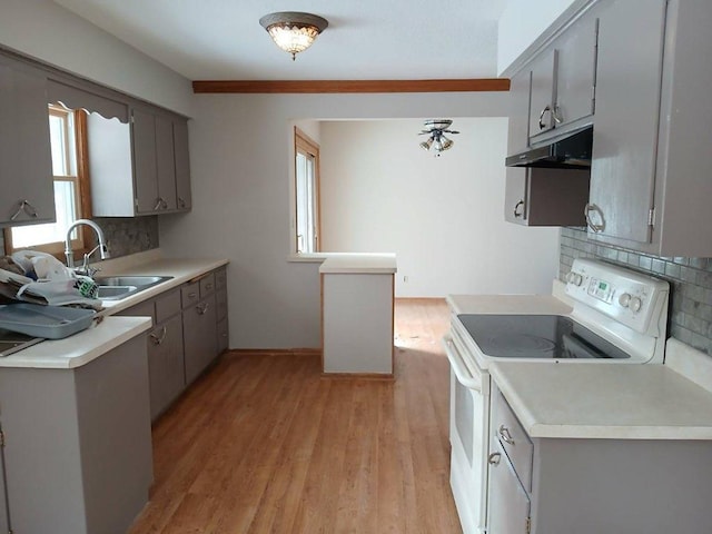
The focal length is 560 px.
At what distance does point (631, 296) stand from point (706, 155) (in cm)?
74

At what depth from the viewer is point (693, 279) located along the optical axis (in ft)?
5.54

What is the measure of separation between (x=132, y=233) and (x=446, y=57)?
266 cm

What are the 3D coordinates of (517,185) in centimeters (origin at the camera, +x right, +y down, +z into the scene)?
(75, -38, 256)

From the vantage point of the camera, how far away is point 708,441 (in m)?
1.37

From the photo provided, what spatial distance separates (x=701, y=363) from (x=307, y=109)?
370 cm

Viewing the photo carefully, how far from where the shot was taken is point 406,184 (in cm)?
723

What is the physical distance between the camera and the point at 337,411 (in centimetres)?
368

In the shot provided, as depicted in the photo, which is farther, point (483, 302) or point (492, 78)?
point (492, 78)

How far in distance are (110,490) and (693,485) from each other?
2011 mm

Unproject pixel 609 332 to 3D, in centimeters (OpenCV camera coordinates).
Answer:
(97, 25, 212)

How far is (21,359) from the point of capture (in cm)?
194

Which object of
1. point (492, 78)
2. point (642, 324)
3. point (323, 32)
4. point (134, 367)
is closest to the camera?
point (642, 324)

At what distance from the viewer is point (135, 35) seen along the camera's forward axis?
3.23 meters

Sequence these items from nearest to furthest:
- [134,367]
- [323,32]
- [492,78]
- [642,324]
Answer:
[642,324] → [134,367] → [323,32] → [492,78]

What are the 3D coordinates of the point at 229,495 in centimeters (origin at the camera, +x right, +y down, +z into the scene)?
(-60, 109, 266)

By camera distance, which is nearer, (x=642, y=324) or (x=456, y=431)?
(x=642, y=324)

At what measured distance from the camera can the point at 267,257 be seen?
15.8 ft

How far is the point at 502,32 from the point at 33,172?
7.99 feet

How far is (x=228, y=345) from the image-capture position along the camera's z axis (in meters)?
4.92

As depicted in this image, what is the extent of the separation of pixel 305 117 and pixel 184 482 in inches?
119

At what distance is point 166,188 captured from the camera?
421 centimetres

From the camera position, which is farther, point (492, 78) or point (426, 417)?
point (492, 78)
